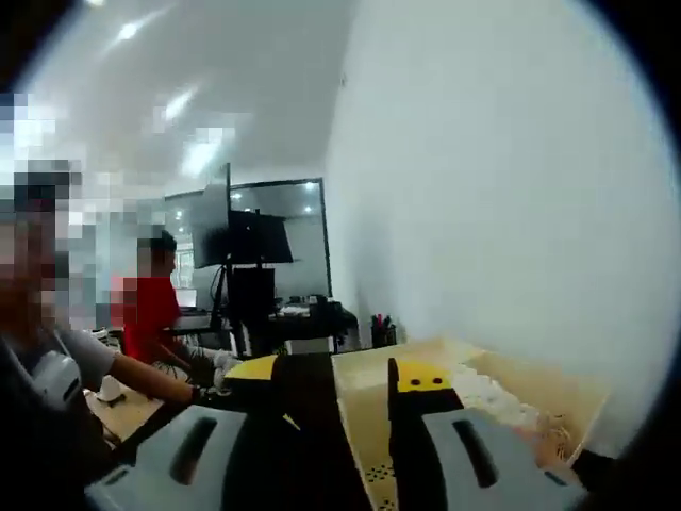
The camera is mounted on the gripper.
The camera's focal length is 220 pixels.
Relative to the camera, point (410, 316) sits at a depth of 67.8 cm.
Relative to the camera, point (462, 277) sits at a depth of 41.4 cm.
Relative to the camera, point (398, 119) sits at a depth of 61.0 cm.
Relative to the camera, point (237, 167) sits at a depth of 226.8 cm.
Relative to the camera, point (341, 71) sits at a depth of 120.4 cm.
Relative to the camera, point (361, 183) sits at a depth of 111.7 cm.
